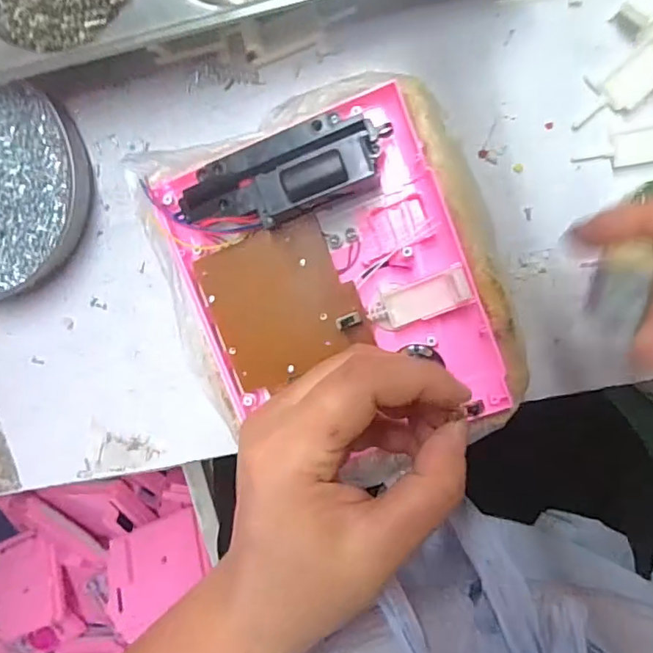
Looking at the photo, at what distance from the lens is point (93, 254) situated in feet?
1.07

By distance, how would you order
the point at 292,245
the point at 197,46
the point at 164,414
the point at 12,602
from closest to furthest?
the point at 292,245 → the point at 197,46 → the point at 164,414 → the point at 12,602

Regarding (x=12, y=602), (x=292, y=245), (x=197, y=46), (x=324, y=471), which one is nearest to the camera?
(x=324, y=471)

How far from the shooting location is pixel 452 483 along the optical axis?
19.2cm

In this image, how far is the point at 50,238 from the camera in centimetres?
32.1

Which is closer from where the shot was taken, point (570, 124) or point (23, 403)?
point (570, 124)

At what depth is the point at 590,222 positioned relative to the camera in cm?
18.8

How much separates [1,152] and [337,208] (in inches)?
7.91

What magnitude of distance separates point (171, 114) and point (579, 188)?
0.23 meters

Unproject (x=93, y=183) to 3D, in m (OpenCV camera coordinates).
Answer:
(-0.136, -0.083, 0.319)

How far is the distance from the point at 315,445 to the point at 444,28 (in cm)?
22.7

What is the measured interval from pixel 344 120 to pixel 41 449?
10.87 inches

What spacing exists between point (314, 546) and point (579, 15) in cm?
28.0

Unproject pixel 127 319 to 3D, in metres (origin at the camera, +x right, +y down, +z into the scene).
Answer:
(-0.120, -0.004, 0.329)

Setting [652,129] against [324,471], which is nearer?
[324,471]

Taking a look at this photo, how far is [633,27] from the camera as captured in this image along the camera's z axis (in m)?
0.27

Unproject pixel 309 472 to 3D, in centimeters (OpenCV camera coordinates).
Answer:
(-0.6, 4.9, 18.2)

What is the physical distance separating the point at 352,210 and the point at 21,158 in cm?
19.7

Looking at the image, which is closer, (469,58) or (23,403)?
(469,58)

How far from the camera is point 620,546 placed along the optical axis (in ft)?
1.12

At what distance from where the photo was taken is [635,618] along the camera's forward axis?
0.22 meters

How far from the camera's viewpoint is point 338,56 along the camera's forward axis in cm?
29.2

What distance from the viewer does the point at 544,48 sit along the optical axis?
27.8 centimetres
